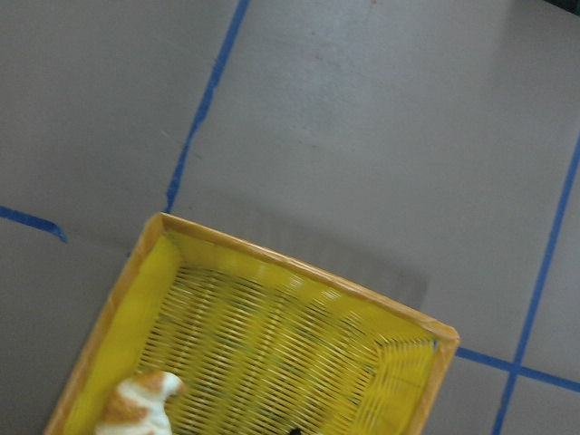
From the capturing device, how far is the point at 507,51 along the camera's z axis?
0.459m

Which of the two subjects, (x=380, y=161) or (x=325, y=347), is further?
(x=380, y=161)

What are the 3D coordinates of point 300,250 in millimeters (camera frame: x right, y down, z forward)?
(9, 34, 417)

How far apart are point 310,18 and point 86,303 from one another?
35.4cm

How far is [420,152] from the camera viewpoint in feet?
1.443

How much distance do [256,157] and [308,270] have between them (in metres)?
0.134

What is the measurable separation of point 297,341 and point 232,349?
0.062 m

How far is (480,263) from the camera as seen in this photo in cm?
44.5

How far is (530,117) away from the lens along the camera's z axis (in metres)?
0.460

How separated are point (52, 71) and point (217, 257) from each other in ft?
0.775

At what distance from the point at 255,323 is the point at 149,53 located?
0.278 m

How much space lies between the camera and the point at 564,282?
45.8cm

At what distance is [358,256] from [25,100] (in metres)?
0.350

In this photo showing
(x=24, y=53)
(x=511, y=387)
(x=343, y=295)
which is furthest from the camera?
(x=511, y=387)

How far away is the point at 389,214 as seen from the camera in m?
0.433

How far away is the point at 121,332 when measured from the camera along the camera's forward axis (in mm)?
342

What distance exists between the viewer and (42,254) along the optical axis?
385mm

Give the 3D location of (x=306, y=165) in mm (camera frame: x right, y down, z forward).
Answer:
(16, -51, 422)

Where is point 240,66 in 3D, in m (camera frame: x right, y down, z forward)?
(-0.050, -0.149, 0.417)

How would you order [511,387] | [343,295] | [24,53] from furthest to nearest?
1. [511,387]
2. [24,53]
3. [343,295]

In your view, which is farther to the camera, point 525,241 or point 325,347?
point 525,241

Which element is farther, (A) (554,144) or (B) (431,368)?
(A) (554,144)

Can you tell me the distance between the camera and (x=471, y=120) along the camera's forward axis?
1.475 ft
